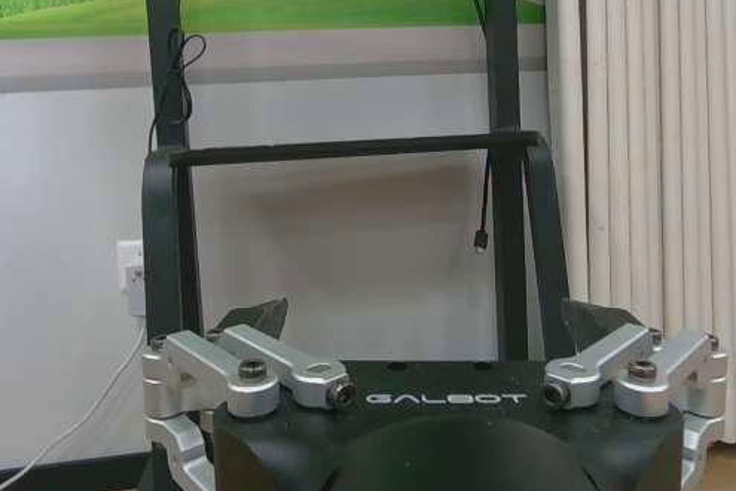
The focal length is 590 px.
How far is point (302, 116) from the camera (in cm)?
100.8
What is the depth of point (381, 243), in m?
1.046
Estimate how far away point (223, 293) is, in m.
1.009
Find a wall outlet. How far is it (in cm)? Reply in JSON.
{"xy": [128, 247], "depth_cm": 97.4}
